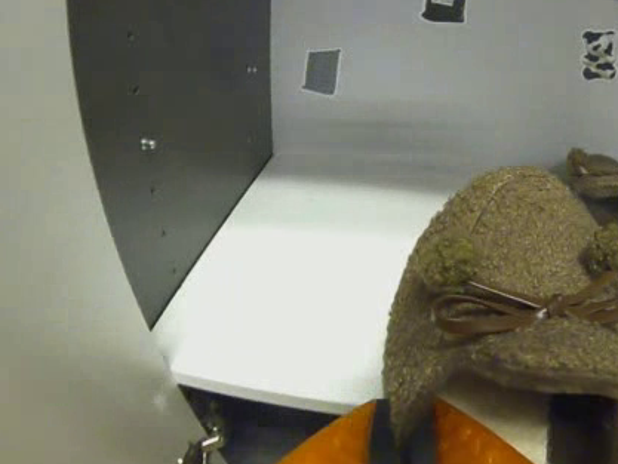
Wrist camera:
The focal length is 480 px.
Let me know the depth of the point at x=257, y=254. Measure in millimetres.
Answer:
around 351 mm
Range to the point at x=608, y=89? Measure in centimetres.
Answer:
around 35.6 cm
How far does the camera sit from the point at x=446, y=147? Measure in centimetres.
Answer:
around 43.5 cm
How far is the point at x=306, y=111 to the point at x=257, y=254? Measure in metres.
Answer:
around 0.181 m
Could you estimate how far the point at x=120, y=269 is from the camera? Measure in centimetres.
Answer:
around 21.1 cm
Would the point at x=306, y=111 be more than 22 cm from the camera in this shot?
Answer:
yes
